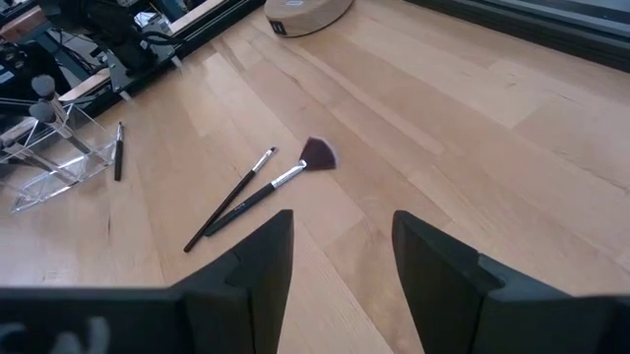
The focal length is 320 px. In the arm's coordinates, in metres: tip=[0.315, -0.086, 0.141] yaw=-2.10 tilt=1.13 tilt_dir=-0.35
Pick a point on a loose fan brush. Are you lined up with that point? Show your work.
Loose fan brush: pixel (285, 176)
Spot straight below the gripper: (405, 344)
Gap right in the image ~ -0.086 m
Gap up in the image ~ 0.159 m
Image right, in the arm's axes = (cos(yaw), sin(yaw)) = (cos(-2.10), sin(-2.10)) = (-0.505, -0.863)
Image up, in the arm's axes = (-sin(yaw), cos(yaw)) = (0.863, -0.505)
Move = gap right * image right + gap up * image up = -0.086 * (-0.505, -0.863) + 0.159 * (0.863, -0.505) = (0.181, -0.006) m
Goal = tip + move = (0.315, -0.086) + (0.181, -0.006) = (0.496, -0.092) m
Distance to move = sqrt(0.181**2 + (-0.006)**2) = 0.181 m
Lined up (within 0.02 m)? 0.181 >= 0.02, so no
